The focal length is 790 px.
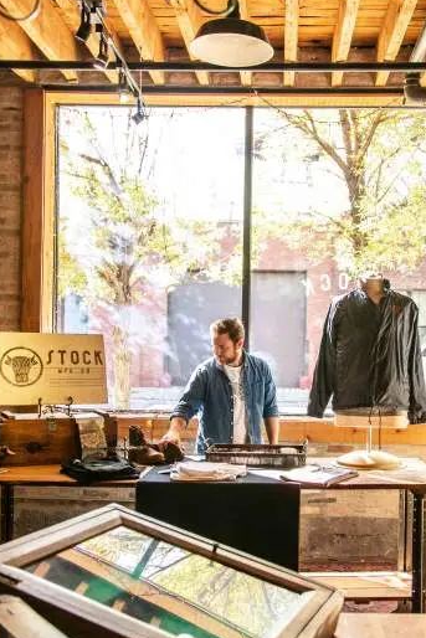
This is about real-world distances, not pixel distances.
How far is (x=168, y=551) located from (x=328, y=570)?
405 centimetres

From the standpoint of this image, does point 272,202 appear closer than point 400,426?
No

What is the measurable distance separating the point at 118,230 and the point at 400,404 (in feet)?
8.10

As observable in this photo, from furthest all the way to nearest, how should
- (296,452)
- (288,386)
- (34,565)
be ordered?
1. (288,386)
2. (296,452)
3. (34,565)

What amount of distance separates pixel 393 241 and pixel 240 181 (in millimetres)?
1230

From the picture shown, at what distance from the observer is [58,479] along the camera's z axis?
390 cm

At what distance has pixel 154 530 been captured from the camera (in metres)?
1.69

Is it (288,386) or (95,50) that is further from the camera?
(288,386)

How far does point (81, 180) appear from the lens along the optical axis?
237 inches

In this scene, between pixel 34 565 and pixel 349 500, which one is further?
pixel 349 500

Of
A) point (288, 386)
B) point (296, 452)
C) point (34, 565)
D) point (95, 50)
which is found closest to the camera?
point (34, 565)

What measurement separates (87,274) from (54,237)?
37 centimetres

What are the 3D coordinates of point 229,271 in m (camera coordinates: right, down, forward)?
(0.12, -0.36, 5.99)

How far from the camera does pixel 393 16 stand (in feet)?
16.1

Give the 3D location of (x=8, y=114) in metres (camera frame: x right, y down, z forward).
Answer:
(-1.50, -1.50, 5.81)

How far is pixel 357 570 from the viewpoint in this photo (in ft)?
17.6

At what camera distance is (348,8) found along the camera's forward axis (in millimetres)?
4469

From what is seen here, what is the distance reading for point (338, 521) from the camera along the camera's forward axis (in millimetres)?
5609

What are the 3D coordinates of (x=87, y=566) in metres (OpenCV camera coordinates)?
(-0.24, 0.48, 1.51)

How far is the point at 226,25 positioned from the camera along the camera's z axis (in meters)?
3.50

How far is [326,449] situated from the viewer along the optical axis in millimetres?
5686

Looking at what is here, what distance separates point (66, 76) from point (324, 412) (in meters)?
3.05

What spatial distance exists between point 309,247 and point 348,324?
1066 millimetres
